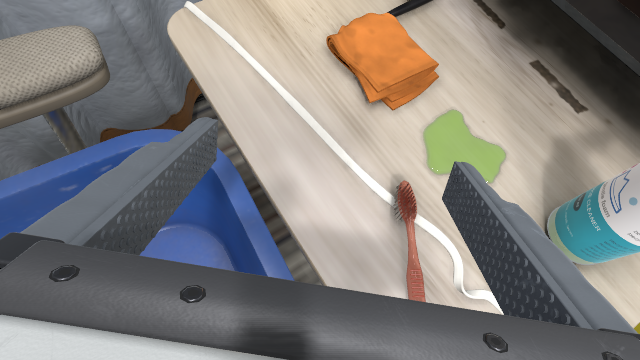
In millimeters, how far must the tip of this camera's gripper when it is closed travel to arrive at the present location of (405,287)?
146

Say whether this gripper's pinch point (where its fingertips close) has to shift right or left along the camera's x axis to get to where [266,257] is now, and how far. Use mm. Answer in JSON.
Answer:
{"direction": "left", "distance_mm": 52}

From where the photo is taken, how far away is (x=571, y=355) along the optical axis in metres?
0.073

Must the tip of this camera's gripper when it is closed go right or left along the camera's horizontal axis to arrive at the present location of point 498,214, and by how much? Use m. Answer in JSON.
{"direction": "right", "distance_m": 0.065}

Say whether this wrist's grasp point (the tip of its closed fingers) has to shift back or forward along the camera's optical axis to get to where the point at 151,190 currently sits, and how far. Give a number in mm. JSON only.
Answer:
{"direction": "back", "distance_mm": 78}

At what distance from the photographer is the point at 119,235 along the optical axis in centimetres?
11.2

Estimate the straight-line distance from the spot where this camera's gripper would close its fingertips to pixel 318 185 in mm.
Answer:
124

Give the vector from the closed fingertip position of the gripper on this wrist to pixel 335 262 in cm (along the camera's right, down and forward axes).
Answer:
(0.5, 7.8, 9.6)

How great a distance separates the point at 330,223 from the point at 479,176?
0.153 meters

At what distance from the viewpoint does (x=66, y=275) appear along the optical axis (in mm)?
69

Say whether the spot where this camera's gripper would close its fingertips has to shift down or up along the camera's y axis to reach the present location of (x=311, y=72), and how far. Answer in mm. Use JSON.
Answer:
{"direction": "up", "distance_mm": 99}

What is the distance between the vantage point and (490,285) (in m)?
0.145

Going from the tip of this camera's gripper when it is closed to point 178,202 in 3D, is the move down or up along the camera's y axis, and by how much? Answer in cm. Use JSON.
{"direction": "down", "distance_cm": 2.0}

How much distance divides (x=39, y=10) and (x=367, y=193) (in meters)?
0.595

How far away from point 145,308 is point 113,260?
1.6cm

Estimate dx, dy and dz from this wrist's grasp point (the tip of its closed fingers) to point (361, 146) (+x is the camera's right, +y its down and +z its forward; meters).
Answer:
(0.031, -0.020, 0.142)

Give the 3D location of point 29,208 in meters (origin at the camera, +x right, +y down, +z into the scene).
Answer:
(-0.263, 0.026, 0.340)

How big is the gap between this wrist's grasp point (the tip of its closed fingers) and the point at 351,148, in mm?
143

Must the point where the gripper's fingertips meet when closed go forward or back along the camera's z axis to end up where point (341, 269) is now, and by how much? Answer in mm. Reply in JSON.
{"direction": "forward", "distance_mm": 94}

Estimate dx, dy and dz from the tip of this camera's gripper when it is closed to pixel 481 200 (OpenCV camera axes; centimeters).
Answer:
(6.3, 2.0, -4.4)
